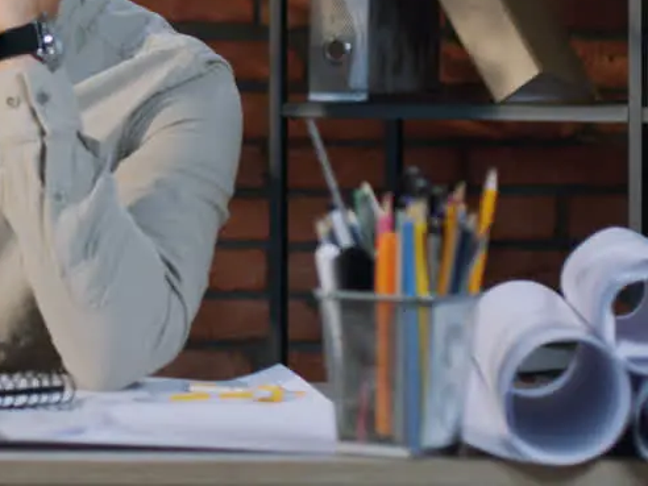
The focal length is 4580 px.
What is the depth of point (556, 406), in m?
4.049
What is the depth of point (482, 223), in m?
3.880
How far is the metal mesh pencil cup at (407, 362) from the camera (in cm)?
390.5
